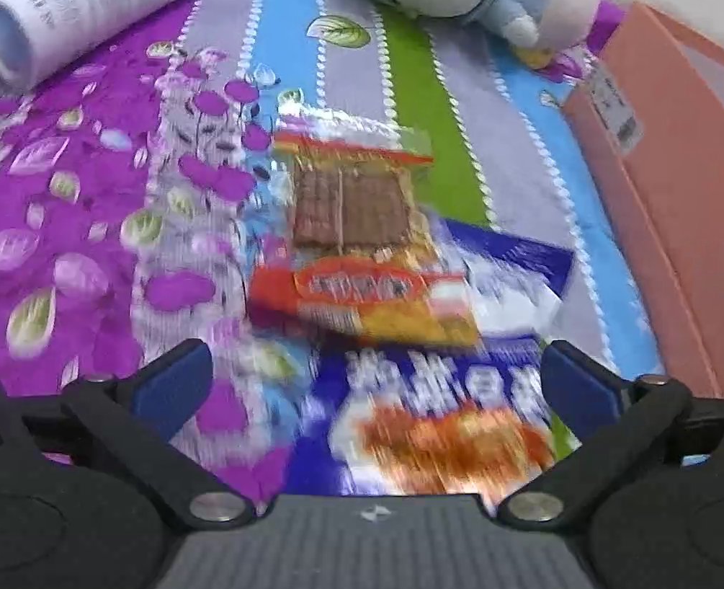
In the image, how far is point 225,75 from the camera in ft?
0.961

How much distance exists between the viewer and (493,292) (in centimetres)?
23.7

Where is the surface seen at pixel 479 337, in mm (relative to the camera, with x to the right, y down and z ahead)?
(48, 18, 219)

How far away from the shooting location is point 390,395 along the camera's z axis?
0.669 ft

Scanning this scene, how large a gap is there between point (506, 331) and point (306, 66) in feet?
0.695

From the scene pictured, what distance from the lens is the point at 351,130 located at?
0.302 m

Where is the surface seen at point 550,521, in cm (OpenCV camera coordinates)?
(2.3, 2.9, 6.1)

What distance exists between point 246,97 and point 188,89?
3.5 cm

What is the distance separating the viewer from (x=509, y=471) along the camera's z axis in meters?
0.192

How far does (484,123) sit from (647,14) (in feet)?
0.483

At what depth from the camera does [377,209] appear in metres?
0.264

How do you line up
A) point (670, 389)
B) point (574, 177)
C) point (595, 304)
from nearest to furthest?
point (670, 389) → point (595, 304) → point (574, 177)

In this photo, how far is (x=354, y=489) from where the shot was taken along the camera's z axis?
183 millimetres

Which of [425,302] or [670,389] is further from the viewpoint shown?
[425,302]

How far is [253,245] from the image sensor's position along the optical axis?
23.5 centimetres

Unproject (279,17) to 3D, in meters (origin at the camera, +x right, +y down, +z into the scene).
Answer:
(-0.059, -0.191, 0.338)

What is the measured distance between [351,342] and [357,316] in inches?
0.44

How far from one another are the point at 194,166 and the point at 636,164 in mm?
273

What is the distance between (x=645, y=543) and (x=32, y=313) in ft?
0.654

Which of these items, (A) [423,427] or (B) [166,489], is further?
(A) [423,427]

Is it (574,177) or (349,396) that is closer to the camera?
(349,396)

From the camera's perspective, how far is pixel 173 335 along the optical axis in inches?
7.71

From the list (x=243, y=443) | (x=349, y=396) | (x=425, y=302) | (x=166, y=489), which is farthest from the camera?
(x=425, y=302)
